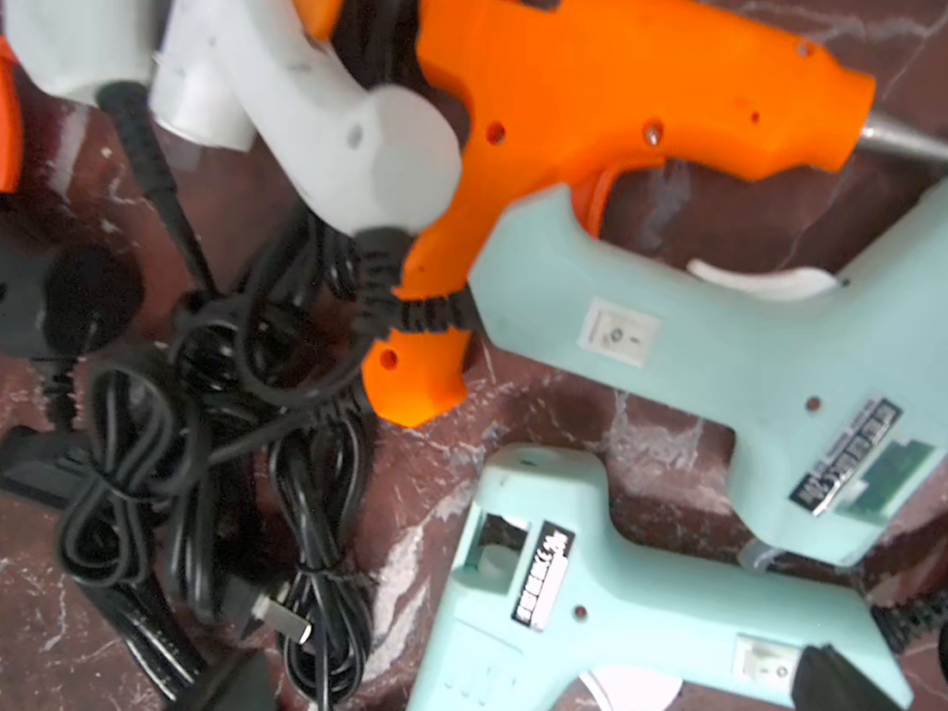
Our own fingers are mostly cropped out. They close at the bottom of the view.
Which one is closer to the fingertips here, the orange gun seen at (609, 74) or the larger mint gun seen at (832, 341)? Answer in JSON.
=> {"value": "larger mint gun"}
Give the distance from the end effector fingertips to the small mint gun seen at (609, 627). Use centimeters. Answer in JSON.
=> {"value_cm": 6.2}
